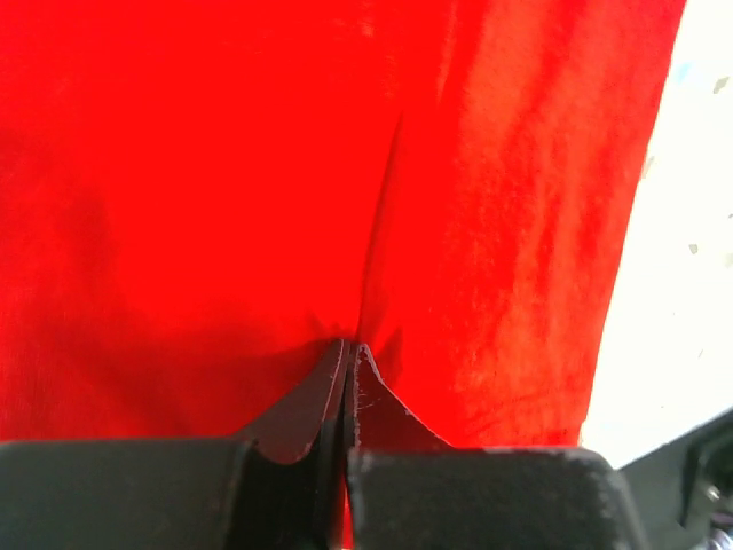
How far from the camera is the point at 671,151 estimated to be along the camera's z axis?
0.20m

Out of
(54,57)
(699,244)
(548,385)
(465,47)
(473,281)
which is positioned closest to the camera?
(54,57)

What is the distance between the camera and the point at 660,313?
0.24 m

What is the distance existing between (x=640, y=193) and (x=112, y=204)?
0.21 metres

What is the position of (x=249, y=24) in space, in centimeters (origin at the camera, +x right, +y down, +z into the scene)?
(-3.1, -6.2, 10.9)

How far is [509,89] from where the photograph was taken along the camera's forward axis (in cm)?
15.0

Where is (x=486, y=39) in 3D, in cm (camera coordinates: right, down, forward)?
(3.6, -7.6, 14.1)

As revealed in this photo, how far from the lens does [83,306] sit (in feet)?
0.36

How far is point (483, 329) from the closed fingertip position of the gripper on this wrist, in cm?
5.6

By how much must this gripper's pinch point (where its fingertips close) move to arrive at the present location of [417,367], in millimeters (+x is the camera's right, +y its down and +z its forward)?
(24, 8, 14)

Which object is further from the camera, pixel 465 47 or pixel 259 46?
pixel 465 47

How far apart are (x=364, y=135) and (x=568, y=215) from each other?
0.10m

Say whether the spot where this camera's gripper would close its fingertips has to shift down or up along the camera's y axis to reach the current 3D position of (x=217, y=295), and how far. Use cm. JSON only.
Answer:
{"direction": "up", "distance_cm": 2.0}

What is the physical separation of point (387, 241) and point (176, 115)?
0.07m

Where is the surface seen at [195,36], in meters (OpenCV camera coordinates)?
(-0.042, -0.057, 0.104)

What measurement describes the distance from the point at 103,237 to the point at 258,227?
1.49 inches

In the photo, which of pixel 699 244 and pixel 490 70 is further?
pixel 699 244

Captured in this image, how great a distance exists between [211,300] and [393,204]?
0.06 m

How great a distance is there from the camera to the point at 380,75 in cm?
12.8

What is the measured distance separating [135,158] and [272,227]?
0.123 ft

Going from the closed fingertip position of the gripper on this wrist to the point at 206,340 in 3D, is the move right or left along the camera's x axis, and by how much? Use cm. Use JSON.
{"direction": "left", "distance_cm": 3.9}

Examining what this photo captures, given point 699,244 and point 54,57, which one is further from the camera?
point 699,244

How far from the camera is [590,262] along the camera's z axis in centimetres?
19.5

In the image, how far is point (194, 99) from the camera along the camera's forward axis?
10.8 cm

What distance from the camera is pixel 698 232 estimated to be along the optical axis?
0.23m

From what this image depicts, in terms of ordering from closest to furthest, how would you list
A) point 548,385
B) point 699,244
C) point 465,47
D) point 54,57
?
point 54,57 < point 465,47 < point 548,385 < point 699,244

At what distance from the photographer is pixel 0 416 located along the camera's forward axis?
105 millimetres
